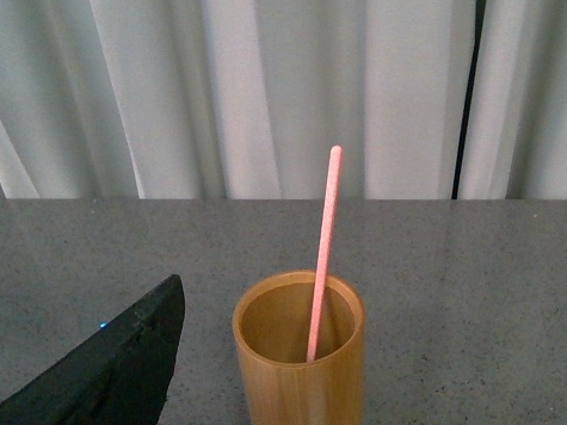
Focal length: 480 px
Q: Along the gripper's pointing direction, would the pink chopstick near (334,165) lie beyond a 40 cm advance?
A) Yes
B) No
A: B) No
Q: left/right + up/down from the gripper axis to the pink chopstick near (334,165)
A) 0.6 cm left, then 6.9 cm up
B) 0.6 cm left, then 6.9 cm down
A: B) 0.6 cm left, then 6.9 cm down
